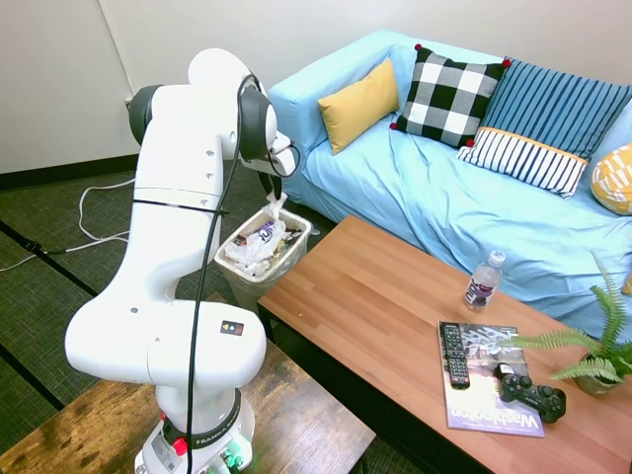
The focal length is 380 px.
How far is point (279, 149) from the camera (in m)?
1.041
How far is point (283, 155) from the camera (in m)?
1.051
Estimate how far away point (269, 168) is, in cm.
111.1
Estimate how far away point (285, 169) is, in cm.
106.3
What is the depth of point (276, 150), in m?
1.035
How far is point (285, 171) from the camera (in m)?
1.065
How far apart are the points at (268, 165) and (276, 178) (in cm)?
5.1
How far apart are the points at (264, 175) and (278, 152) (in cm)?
13.2
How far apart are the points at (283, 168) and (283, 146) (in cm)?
5.9
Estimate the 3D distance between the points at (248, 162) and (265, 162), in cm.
8.3
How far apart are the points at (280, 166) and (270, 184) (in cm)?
13.3
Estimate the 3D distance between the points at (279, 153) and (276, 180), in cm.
11.1
